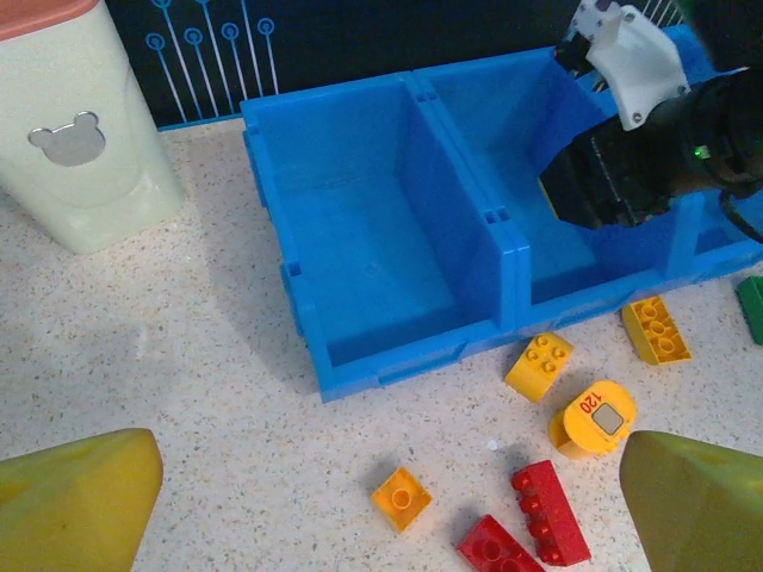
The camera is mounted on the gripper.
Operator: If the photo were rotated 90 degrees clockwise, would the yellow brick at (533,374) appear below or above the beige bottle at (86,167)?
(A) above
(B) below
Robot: B
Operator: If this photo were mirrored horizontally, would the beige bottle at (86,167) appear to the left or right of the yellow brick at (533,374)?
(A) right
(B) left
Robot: A
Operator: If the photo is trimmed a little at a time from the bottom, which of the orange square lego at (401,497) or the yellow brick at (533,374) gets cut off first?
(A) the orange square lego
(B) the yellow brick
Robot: A
